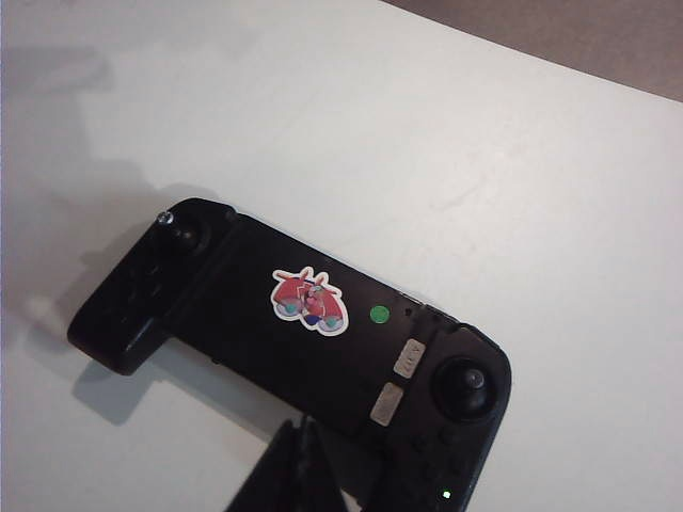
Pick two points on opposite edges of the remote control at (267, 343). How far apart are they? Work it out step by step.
True size ≈ 21.0 cm
Edges: (115, 267), (488, 453)
Size in pixels = √((488 - 115)² + (453 - 267)²) = 417 px
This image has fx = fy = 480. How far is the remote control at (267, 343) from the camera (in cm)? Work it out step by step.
Distance from the camera = focal length · true size / size in pixels = 480 · 21.0 / 417 = 24.2 cm
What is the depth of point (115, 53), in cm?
37.0
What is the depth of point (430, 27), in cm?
35.4
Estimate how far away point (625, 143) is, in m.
0.308
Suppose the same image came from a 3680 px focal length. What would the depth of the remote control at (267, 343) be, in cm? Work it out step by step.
Distance from the camera = focal length · true size / size in pixels = 3680 · 21.0 / 417 = 185.3 cm
